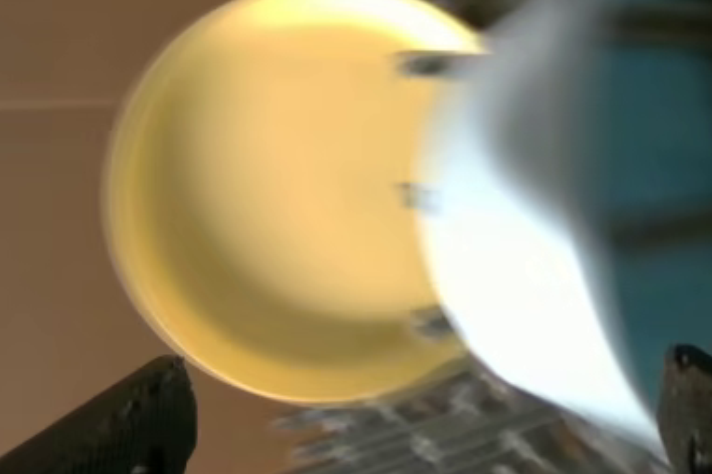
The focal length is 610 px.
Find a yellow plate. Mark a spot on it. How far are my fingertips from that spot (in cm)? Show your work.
Where the fingertips would meet: pixel (408, 384), depth ≈ 9.5 cm
Yellow plate: pixel (258, 221), depth ≈ 28.1 cm
Ahead = object depth − fingertip depth = 28.1 − 9.5 = 18.6 cm
Right of the fingertips ≈ -7.2 cm
Down from the fingertips ≈ -1.0 cm
Total distance = √(ahead² + right² + down²) = √(18.6² + (-7.2)² + (-1.0)²) = 20.0 cm
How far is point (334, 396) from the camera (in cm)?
26.9
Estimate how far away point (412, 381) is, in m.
0.276
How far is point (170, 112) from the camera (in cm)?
25.2
